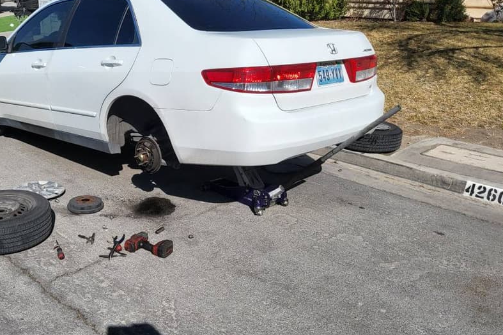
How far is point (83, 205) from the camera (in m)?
4.793
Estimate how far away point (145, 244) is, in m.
4.086
